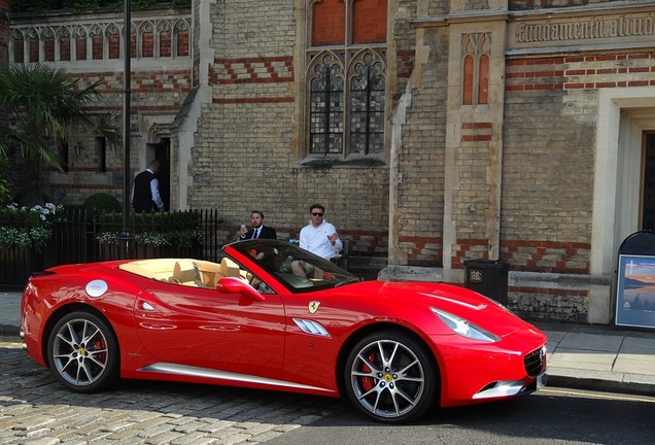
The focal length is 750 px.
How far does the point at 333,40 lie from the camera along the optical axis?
43.7ft

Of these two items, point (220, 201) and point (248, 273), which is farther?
point (220, 201)

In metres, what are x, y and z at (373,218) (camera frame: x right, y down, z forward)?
(0.78, -0.06, 12.84)

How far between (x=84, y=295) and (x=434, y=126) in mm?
5883

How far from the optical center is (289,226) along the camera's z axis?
13.3m

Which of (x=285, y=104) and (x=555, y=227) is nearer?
(x=555, y=227)

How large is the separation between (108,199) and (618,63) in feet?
33.5

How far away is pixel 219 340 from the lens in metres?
5.93

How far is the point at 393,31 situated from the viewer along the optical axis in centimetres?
1264

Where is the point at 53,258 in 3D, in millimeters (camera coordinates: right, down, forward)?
(-4487, 581, 12273)

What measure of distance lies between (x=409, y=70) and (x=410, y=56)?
242mm

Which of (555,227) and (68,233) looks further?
(68,233)

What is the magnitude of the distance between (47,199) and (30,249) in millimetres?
3932

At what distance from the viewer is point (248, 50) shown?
13.6 meters

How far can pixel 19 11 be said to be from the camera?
16.9 metres

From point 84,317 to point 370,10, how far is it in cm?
851

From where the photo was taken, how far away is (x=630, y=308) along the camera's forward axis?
9375 mm

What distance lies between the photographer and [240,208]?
13.6 meters

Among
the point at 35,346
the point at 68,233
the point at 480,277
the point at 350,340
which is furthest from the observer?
the point at 68,233

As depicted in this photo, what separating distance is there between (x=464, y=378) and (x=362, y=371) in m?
0.76

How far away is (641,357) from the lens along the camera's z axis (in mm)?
7770

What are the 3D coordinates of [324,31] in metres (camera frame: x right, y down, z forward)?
(-0.05, -3.40, 13.34)

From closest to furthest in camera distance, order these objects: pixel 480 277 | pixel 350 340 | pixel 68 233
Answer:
1. pixel 350 340
2. pixel 480 277
3. pixel 68 233
